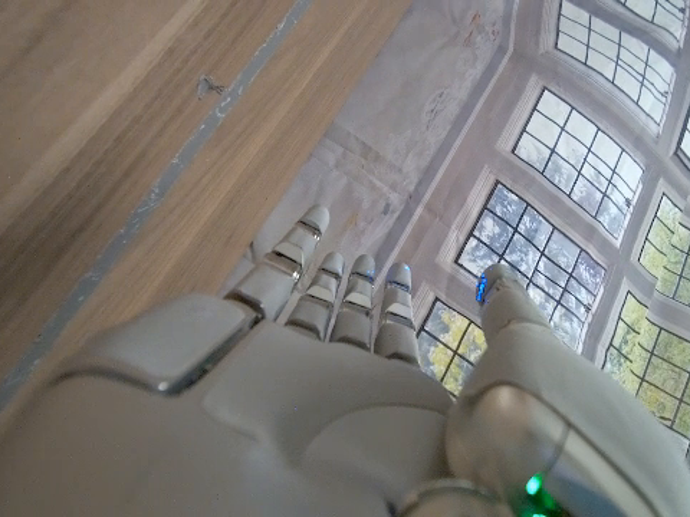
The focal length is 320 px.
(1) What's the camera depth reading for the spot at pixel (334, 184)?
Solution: ~549 mm
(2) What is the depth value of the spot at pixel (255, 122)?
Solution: ~332 mm
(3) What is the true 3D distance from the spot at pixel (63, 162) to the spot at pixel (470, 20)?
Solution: ~744 mm
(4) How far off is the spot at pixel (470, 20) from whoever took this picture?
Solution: ~653 mm
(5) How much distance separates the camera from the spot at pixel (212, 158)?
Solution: ~299 mm
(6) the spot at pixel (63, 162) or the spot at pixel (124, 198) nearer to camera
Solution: the spot at pixel (63, 162)
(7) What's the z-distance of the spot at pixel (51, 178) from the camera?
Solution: ~178 mm
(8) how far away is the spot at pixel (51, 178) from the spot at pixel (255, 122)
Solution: ~187 mm
